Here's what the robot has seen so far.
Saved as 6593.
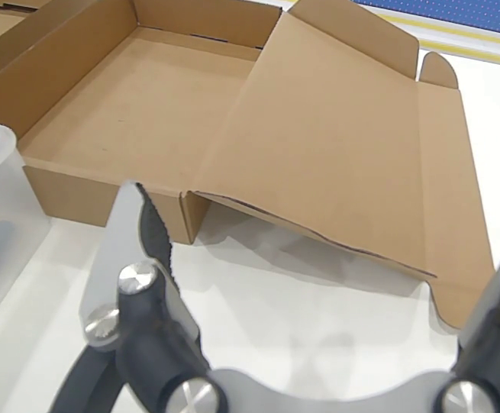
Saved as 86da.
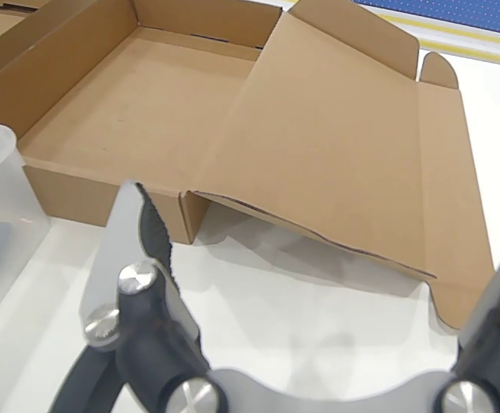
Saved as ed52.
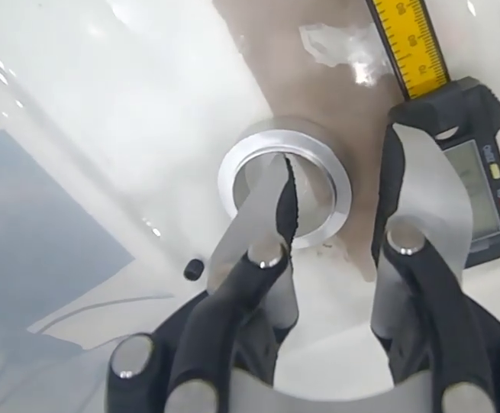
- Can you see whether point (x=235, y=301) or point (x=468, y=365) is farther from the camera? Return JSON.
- {"value": "point (x=235, y=301)"}
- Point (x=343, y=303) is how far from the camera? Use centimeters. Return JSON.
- {"value_cm": 17.5}
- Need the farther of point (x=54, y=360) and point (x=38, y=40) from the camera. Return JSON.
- {"value": "point (x=54, y=360)"}
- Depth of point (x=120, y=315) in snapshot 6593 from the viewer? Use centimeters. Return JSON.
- {"value_cm": 8.8}
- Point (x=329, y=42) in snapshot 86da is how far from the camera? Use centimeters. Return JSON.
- {"value_cm": 43.7}
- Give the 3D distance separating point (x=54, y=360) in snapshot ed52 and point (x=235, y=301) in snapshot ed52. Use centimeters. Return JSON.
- {"value_cm": 21.3}
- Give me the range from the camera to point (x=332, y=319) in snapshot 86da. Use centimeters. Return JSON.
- {"value_cm": 28.4}
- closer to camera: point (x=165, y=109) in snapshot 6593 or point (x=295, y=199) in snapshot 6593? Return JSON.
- {"value": "point (x=295, y=199) in snapshot 6593"}
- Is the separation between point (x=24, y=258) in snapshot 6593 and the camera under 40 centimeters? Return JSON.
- {"value": true}
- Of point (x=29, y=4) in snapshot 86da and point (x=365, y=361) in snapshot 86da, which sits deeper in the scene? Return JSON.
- {"value": "point (x=29, y=4) in snapshot 86da"}
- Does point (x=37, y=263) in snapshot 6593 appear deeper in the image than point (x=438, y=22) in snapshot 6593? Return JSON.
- {"value": false}
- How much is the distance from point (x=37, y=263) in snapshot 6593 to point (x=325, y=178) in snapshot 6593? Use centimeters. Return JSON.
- {"value_cm": 23.7}
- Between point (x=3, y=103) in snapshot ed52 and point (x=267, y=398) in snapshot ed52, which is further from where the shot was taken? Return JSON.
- {"value": "point (x=3, y=103) in snapshot ed52"}
